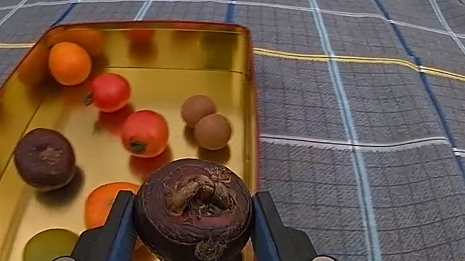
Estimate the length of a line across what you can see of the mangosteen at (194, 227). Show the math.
True span ≈ 3.7 cm
Edges: (157, 257), (246, 186)
Span in the image = √((246 − 157)² + (257 − 186)²) = 114 px
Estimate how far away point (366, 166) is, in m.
0.22
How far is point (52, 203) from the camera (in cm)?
20.5
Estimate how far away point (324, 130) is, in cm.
24.5
